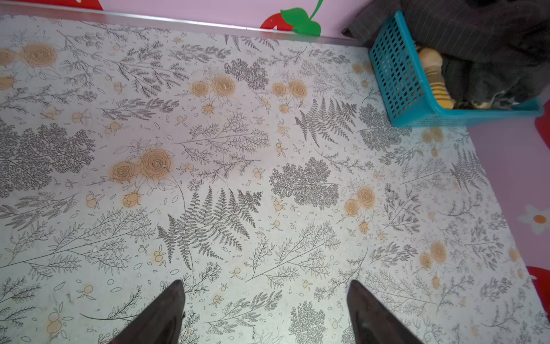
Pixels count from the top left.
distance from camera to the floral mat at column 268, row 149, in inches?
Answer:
Approx. 13.3 inches.
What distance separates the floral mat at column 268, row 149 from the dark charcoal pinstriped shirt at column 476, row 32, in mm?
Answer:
Approx. 392 millimetres.
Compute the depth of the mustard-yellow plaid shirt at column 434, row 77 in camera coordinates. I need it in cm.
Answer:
Approx. 33.2 centimetres.
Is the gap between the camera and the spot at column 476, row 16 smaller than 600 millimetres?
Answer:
Yes.
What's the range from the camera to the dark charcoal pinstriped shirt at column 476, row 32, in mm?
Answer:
Approx. 322 millimetres.
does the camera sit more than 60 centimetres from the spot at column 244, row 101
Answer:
No.
